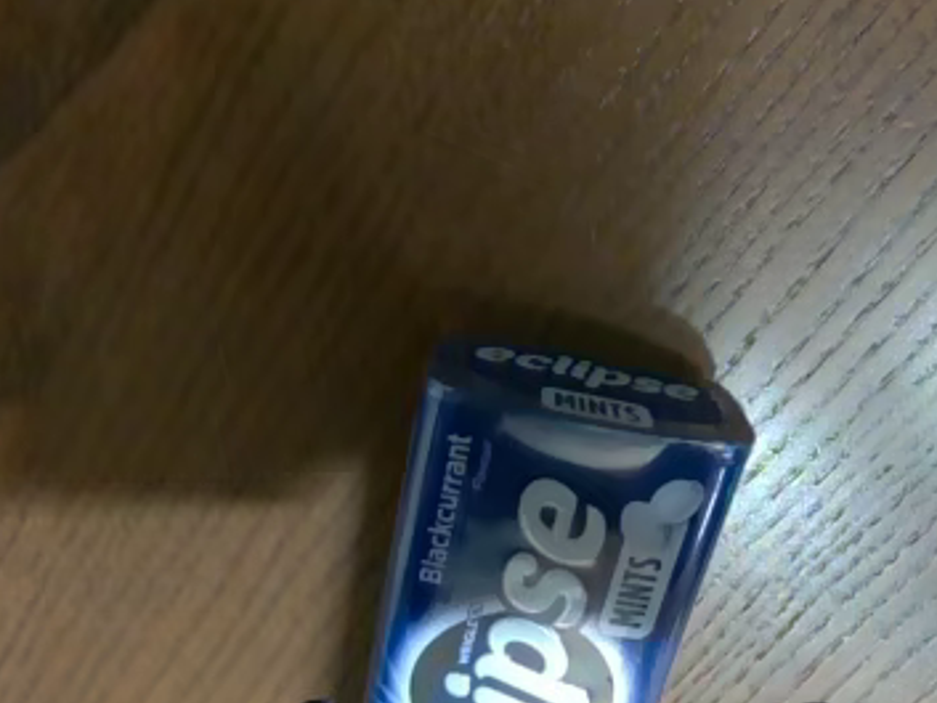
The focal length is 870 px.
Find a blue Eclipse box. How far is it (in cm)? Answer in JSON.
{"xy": [574, 462], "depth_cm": 9.9}
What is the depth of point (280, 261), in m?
0.111
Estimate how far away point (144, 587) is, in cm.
13.0
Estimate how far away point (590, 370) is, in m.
0.111
